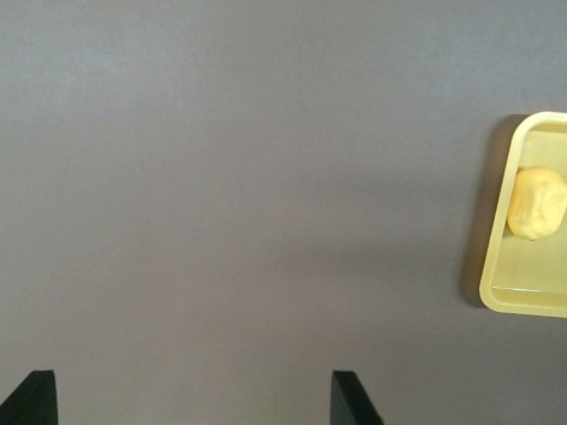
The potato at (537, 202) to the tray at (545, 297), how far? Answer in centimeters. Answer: 14.8 cm or so.
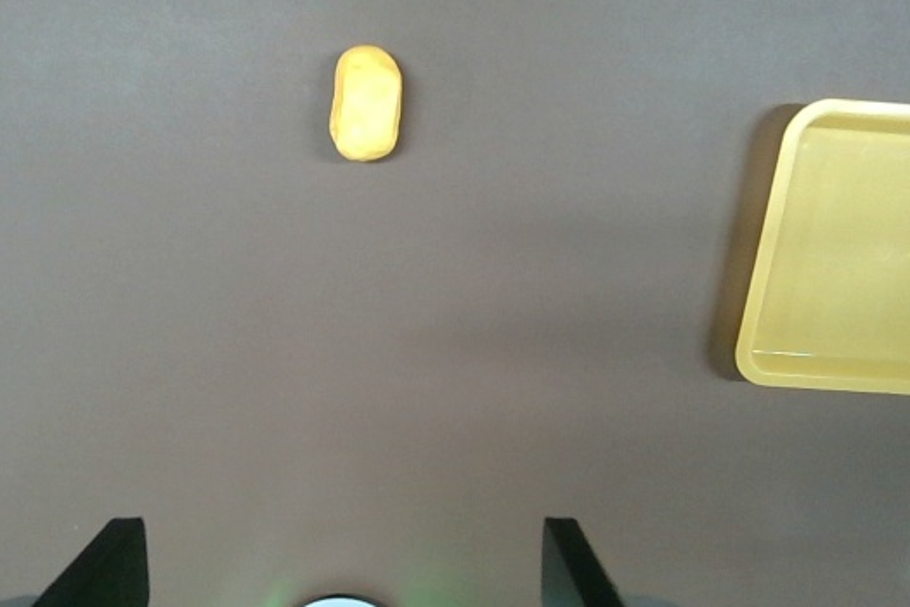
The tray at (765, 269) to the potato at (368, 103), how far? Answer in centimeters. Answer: 38.8 cm or so.
